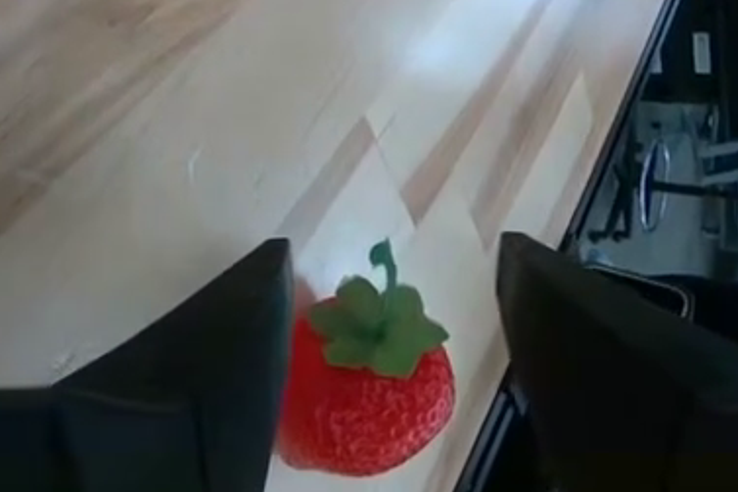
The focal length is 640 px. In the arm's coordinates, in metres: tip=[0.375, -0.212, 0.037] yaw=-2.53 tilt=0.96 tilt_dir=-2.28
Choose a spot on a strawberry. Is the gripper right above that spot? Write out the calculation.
Strawberry: at (369, 393)
Spot straight below the gripper: (232, 230)
Gap right in the image ≈ 0.008 m
Gap up in the image ≈ -0.030 m
Image right, in the arm's axes = (cos(yaw), sin(yaw)) = (cos(-2.53), sin(-2.53)) = (-0.819, -0.574)
Image up, in the arm's axes = (-sin(yaw), cos(yaw)) = (0.574, -0.819)
Move = gap right × image right + gap up × image up = 0.008 × (-0.819, -0.574) + (-0.030) × (0.574, -0.819) = (-0.024, 0.020) m
Target = tip + move = (0.375, -0.212) + (-0.024, 0.020) = (0.351, -0.192) m
Length of the move = √((-0.024)² + 0.020²) = 0.031 m
Lined up (within 0.02 m)? 0.031 ≥ 0.02, so no
